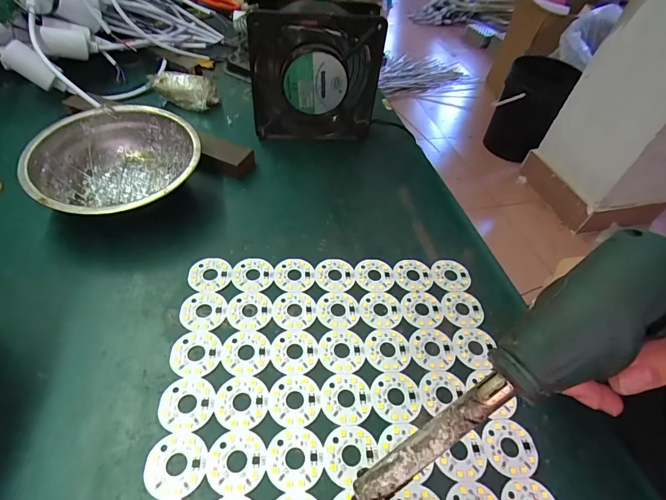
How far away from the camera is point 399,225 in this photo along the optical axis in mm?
325

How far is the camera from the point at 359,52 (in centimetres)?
34.6

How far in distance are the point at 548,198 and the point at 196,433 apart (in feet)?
5.704

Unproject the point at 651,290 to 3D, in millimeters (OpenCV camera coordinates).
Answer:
(127, 16, 151)

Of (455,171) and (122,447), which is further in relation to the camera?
(455,171)

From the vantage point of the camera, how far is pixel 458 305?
280 millimetres

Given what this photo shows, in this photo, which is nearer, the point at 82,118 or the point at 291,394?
the point at 291,394

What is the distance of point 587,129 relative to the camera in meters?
1.463

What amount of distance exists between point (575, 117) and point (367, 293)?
63.77 inches

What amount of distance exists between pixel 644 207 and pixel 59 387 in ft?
6.354

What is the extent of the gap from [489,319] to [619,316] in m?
0.128

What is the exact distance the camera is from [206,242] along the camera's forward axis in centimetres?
30.0

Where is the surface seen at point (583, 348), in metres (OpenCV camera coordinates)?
(0.102, 0.040, 0.153)

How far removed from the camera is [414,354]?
250 mm

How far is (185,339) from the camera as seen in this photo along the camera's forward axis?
0.240 meters

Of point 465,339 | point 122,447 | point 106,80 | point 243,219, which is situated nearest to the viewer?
point 122,447

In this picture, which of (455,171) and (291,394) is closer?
(291,394)

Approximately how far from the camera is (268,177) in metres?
0.359

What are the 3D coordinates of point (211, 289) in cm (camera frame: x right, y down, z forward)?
(-8.7, 2.8, 26.7)

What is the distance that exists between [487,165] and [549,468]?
5.787 ft

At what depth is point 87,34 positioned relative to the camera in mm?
401

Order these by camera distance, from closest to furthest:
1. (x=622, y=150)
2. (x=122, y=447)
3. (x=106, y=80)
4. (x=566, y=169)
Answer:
(x=122, y=447) < (x=106, y=80) < (x=622, y=150) < (x=566, y=169)

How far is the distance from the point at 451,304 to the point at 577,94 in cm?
157.6
